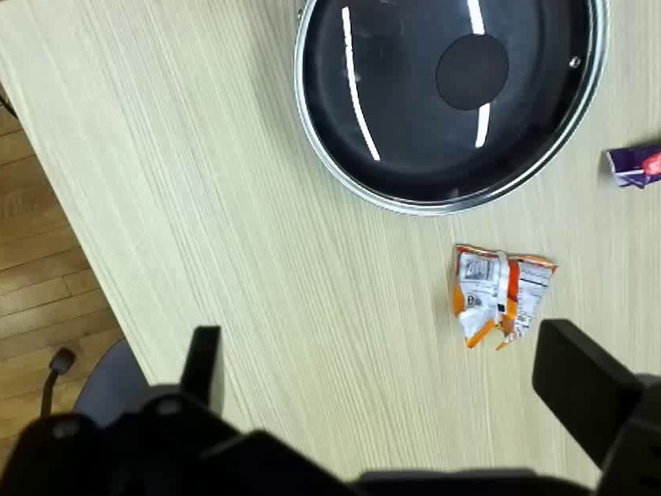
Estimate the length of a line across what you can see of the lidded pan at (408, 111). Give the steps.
Physical size ≈ 27.4 cm
Opposite edges: (298, 107), (587, 107)
Size in pixels = 587 − 298 = 289 px
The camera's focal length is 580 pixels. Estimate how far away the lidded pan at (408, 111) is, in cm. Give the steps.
Distance from the camera = focal length × physical size / size in pixels = 580 × 27.4 / 289 = 55.0 cm
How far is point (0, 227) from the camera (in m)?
1.368
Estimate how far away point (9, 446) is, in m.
1.654
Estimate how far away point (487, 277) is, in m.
0.639
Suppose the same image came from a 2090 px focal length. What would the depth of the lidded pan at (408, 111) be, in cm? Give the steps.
Distance from the camera = focal length × physical size / size in pixels = 2090 × 27.4 / 289 = 198.2 cm
